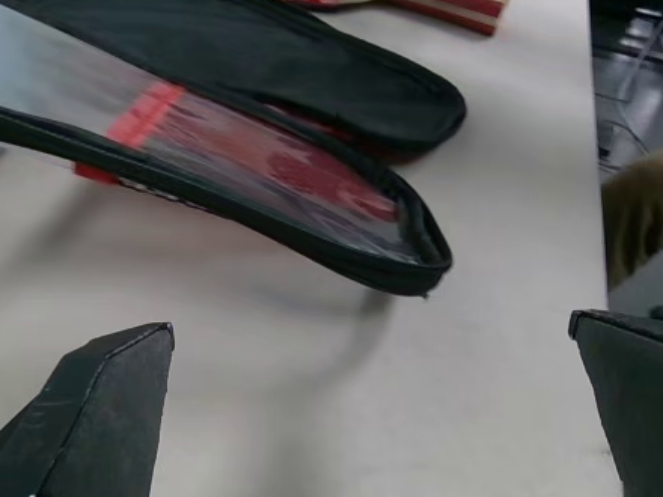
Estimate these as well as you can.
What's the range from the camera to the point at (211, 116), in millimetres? 219
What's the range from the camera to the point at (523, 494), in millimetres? 157
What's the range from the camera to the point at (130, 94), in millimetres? 197
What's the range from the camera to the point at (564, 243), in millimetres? 245
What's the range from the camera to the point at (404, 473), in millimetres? 158
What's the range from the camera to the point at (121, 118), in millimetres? 179
